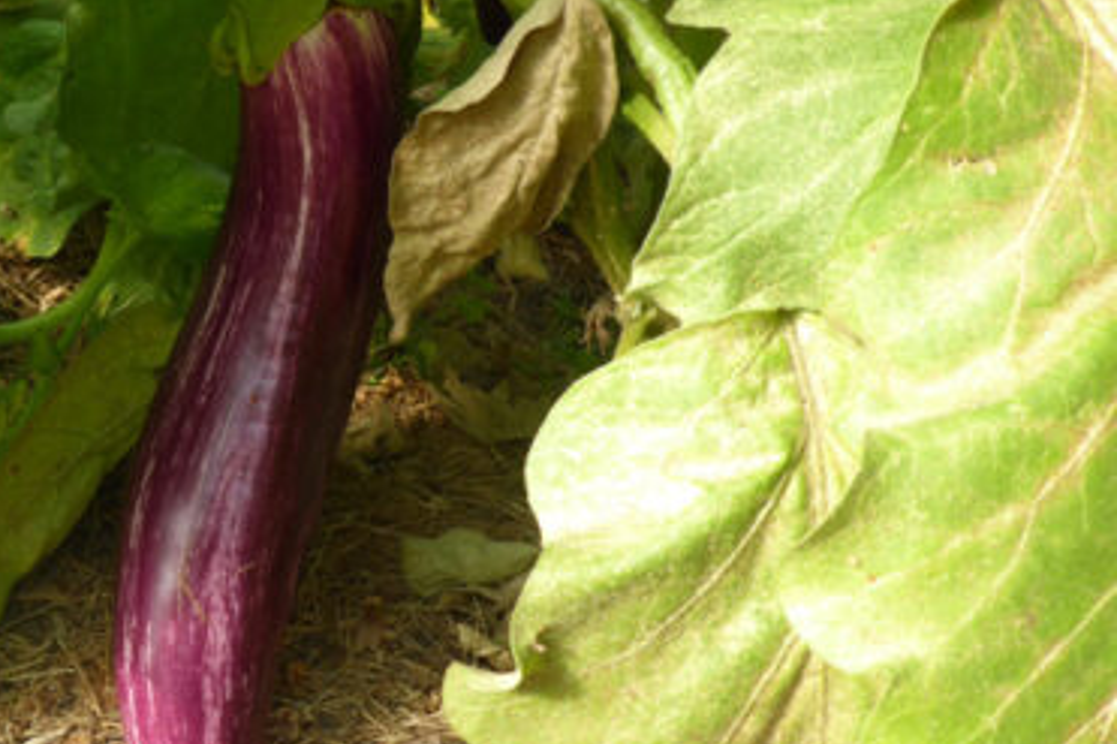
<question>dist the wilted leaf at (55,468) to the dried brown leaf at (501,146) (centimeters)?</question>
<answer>22.0</answer>
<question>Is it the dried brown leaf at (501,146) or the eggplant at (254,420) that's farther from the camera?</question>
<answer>eggplant</answer>
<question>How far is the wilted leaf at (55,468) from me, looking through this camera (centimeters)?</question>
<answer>78.4</answer>
